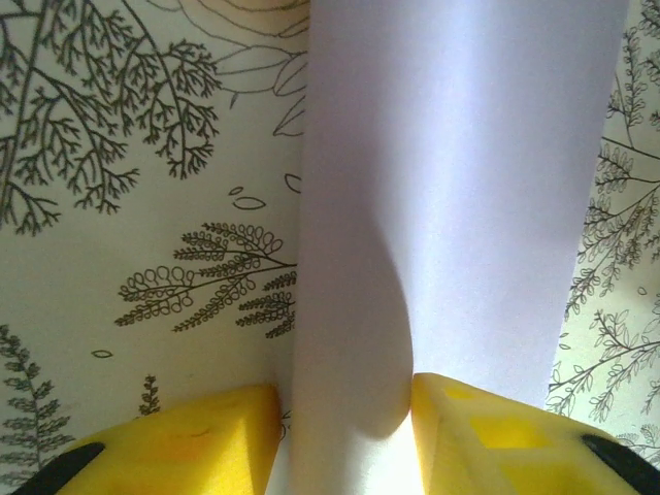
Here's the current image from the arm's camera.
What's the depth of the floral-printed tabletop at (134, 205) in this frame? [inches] 2.8 in.
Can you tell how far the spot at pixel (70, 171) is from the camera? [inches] 2.6 in.
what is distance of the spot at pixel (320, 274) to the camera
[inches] 3.3 in.
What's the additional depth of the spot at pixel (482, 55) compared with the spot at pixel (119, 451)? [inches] 1.0 in.
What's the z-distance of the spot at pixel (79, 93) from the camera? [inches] 2.5 in.
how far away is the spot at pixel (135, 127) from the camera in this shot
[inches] 2.7 in.
